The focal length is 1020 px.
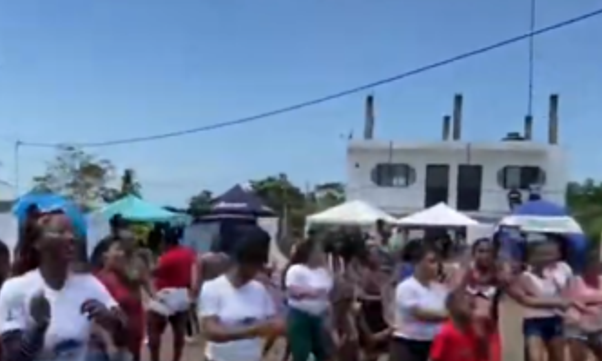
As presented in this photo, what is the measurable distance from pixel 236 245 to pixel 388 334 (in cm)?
240

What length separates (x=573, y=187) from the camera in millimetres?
58456

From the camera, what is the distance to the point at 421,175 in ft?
148

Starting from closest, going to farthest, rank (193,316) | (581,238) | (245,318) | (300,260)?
(245,318) → (300,260) → (193,316) → (581,238)

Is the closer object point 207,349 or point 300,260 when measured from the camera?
point 207,349

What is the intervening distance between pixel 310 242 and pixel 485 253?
134 cm

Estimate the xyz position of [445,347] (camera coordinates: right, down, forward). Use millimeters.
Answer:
(786, 913, 5588)

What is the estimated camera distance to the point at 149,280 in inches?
335

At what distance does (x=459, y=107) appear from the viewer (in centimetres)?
5078

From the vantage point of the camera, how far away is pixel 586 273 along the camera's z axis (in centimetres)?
854

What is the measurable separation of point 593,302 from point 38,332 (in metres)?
5.64

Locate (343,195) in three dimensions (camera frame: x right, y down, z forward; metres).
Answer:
(2.10, 0.73, 50.85)

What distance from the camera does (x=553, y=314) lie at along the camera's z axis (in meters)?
7.88

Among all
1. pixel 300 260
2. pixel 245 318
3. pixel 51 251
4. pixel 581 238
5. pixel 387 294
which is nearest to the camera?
pixel 51 251

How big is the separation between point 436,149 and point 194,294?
1405 inches

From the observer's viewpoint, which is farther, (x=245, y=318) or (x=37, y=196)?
(x=37, y=196)

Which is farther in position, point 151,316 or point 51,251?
point 151,316

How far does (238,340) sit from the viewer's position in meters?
4.67

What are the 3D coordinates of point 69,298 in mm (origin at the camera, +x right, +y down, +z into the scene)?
(-843, 430, 3655)

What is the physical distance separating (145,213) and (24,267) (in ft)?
64.2

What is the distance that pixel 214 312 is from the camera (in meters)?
4.67

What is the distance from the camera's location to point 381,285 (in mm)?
8773

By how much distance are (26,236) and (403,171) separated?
137 feet
